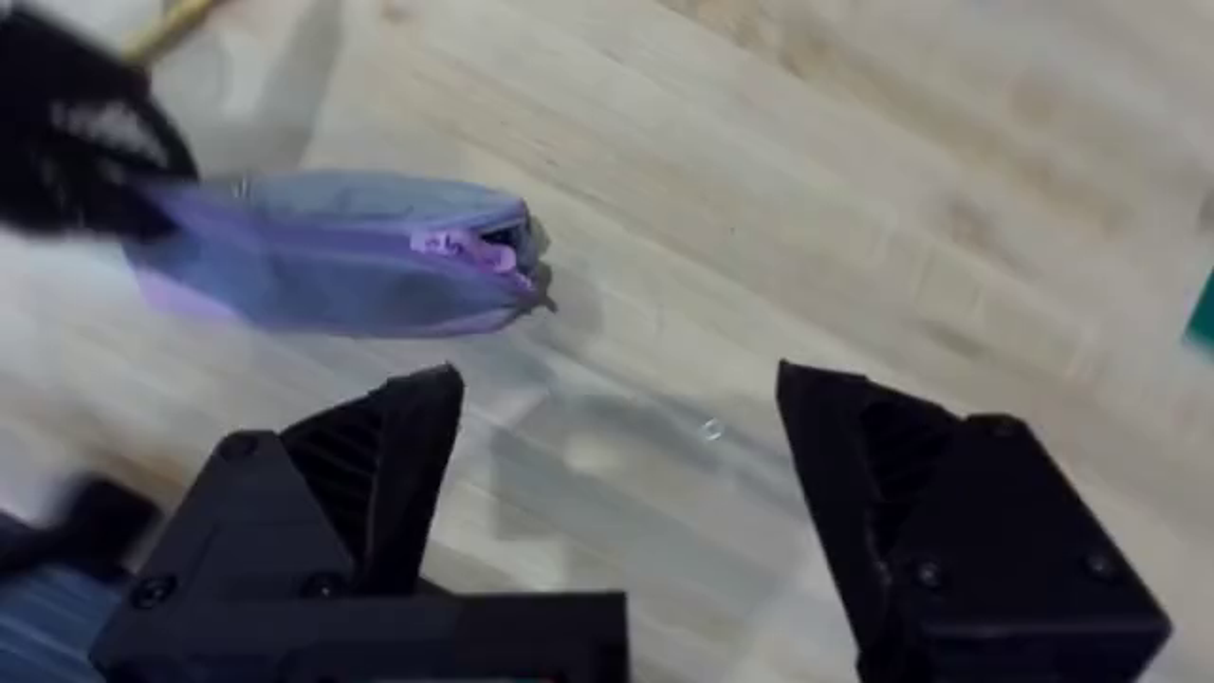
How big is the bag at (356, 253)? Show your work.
Physical span ~ 20.4 cm
Edges: (129, 244), (537, 261)
Apparent span = sqrt((537 - 129)**2 + (261 - 244)**2) = 408 px
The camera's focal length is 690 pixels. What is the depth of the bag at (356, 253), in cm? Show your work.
Depth = focal length * physical span / apparent span = 690 * 20.4 / 408 = 34.5 cm
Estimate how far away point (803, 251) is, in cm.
44.2
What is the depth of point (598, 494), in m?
0.422
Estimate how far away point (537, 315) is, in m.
0.425
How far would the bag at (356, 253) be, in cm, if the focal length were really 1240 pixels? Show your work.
Depth = focal length * physical span / apparent span = 1240 * 20.4 / 408 = 62.0 cm
